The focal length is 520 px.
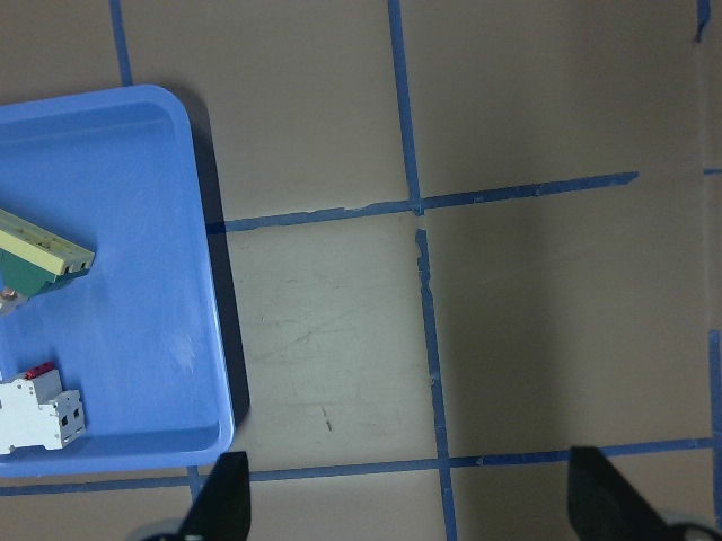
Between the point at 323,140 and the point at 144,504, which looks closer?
the point at 323,140

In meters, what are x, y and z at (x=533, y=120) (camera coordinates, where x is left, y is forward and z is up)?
(-0.141, 0.437, 0.128)

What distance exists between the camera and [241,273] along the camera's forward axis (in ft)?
1.557

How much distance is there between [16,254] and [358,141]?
12.04 inches

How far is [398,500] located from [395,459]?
0.136 feet

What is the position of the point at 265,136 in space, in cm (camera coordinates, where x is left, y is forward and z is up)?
(8.6, 45.7, 11.9)

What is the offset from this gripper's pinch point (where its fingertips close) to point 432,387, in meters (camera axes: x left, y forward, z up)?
(-0.050, 0.314, -0.046)

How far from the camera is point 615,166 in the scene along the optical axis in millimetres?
437

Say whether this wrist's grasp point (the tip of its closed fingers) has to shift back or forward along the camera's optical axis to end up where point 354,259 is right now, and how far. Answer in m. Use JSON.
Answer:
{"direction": "forward", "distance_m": 0.305}

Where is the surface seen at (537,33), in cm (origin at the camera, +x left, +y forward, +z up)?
(-14.2, 42.9, 19.7)

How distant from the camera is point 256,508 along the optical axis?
504 millimetres

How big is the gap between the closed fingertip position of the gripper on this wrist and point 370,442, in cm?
34.1

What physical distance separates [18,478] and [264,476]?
0.251 m

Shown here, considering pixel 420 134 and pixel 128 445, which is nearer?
pixel 420 134

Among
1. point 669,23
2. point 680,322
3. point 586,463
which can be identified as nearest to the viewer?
point 586,463

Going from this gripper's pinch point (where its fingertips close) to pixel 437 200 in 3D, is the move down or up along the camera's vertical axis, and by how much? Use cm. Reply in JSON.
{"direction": "up", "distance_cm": 12.0}

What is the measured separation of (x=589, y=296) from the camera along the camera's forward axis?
452 mm

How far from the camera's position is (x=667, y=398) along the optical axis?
459 millimetres

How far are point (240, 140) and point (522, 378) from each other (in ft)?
1.072

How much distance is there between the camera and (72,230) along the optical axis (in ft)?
1.583

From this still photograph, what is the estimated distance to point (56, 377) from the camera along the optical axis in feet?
1.629

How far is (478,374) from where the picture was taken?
0.469 meters

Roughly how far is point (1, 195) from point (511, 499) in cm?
54.9

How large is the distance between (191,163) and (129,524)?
0.361m

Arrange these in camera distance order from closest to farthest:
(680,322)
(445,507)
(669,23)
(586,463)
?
(586,463)
(669,23)
(680,322)
(445,507)

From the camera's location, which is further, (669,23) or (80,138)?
(80,138)

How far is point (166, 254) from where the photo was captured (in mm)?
478
